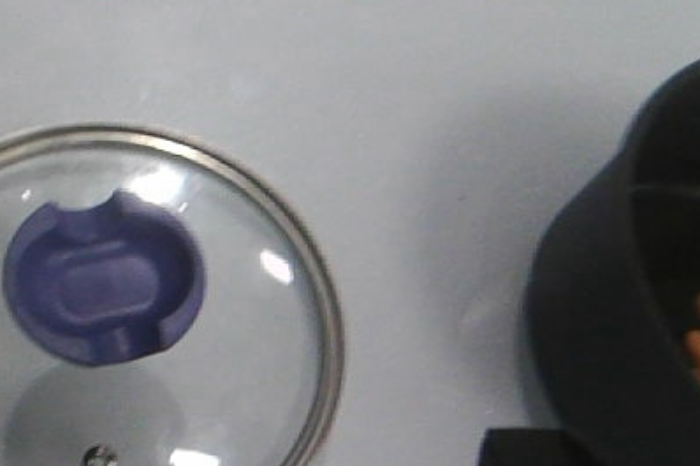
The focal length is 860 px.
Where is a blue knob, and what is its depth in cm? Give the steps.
Location: (102, 282)
Endpoints: (6, 297), (203, 261)
Apparent span = √((203 - 6)² + (297 - 261)²) = 200 px
Physical span ≈ 6.0 cm
Distance = focal length × physical span / apparent span = 860 × 6.0 / 200 = 25.8 cm
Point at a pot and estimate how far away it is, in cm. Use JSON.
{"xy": [655, 333], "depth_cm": 24.5}
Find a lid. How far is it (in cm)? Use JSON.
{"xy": [90, 350], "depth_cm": 25.2}
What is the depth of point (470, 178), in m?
0.36
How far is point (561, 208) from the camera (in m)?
0.36
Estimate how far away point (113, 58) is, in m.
0.37
